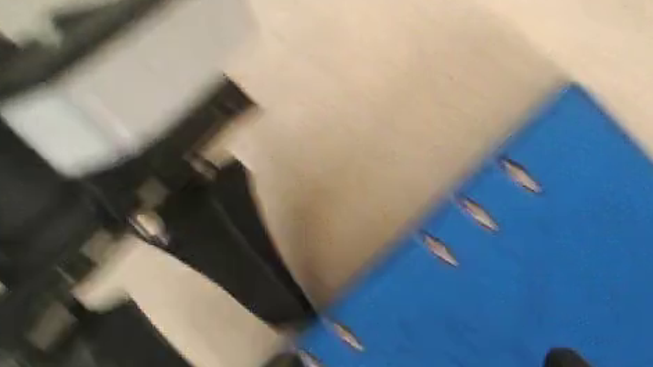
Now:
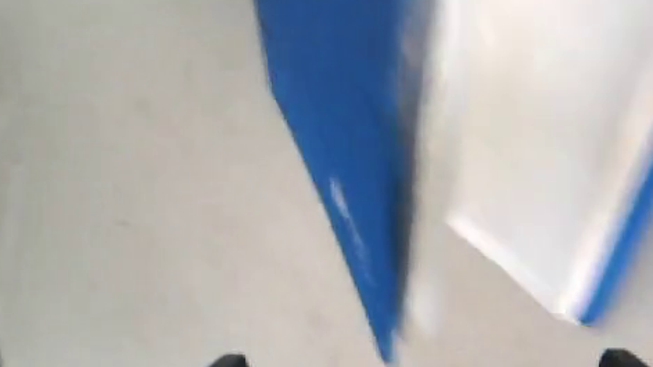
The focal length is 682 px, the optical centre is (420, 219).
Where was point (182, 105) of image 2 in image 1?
hidden
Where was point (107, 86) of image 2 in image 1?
out of view
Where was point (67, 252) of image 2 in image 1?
out of view
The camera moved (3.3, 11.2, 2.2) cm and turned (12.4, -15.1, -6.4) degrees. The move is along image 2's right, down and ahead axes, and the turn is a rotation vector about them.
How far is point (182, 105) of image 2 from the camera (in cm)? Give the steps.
In image 1: hidden, so can't triangulate
Estimated depth ≈ 35.2 cm
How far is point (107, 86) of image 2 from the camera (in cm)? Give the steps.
In image 1: out of view, so can't triangulate
Estimated depth ≈ 41.1 cm
